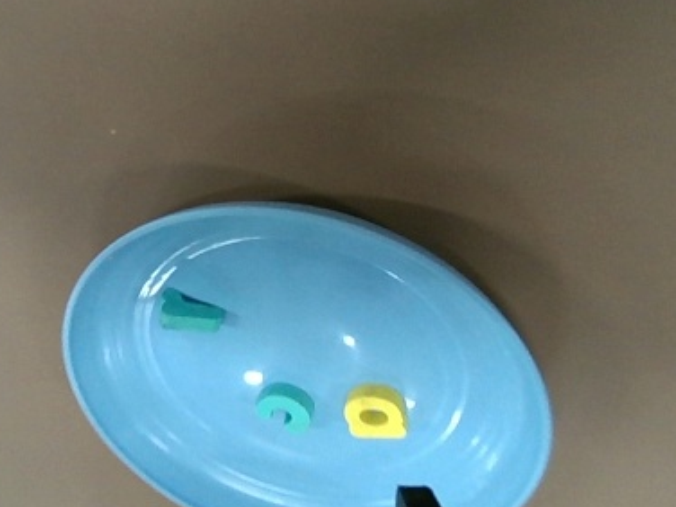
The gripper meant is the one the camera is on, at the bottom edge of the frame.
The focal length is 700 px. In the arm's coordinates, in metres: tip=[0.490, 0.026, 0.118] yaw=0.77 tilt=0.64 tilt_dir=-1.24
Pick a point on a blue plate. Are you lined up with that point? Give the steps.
Blue plate: pixel (473, 455)
Spot straight below the gripper: (300, 228)
Offset right in the picture ≈ 0.078 m
Offset up in the picture ≈ -0.096 m
Picture right, in the arm's axes = (cos(yaw), sin(yaw)) = (cos(0.77), sin(0.77)) = (0.718, 0.696)
Picture up, in the arm's axes = (-sin(yaw), cos(yaw)) = (-0.696, 0.718)
Move = offset right × picture right + offset up × picture up = 0.078 × (0.718, 0.696) + (-0.096) × (-0.696, 0.718) = (0.123, -0.015) m
New position = tip + move = (0.490, 0.026) + (0.123, -0.015) = (0.613, 0.011) m
Length of the move = √(0.123² + (-0.015)²) = 0.124 m
Lined up (within 0.02 m)? 0.124 ≥ 0.02, so no
